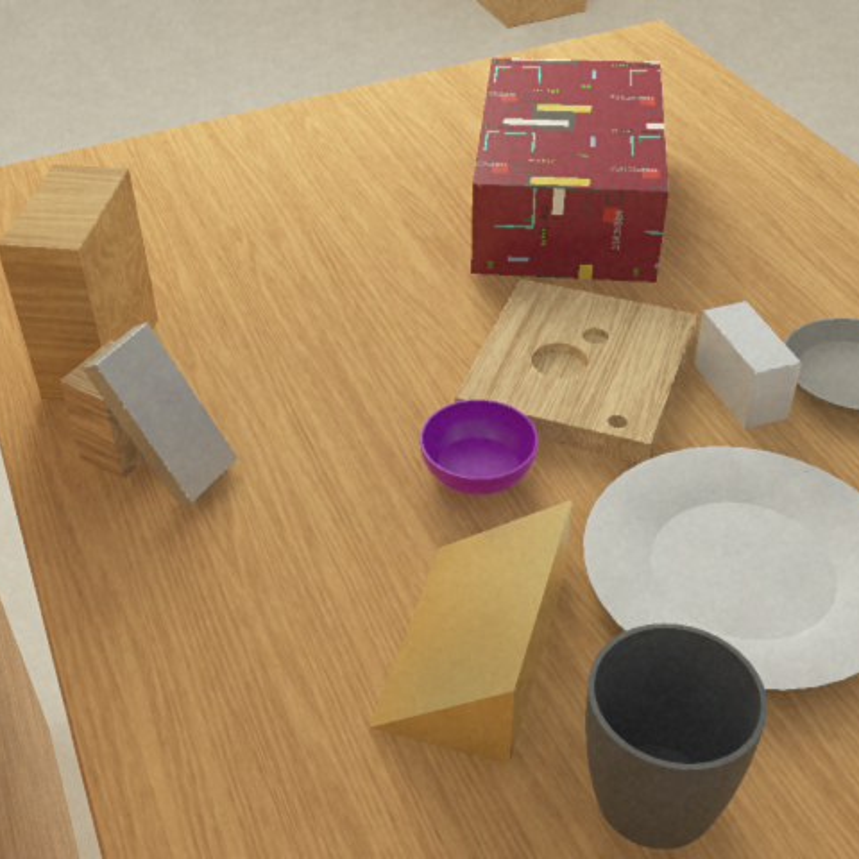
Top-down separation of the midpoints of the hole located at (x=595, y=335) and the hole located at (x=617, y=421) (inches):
3.9 inches
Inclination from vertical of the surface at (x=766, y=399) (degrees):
0°
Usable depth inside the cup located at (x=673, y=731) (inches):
3.7 inches
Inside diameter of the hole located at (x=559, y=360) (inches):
1.7 inches
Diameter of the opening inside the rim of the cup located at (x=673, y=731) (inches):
3.2 inches
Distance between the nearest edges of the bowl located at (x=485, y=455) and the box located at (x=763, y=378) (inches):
6.2 inches
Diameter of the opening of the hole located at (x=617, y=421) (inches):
0.6 inches
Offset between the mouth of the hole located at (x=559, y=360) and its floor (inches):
0.4 inches
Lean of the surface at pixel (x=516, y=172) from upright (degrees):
90°
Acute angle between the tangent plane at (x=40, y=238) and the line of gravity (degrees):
88°
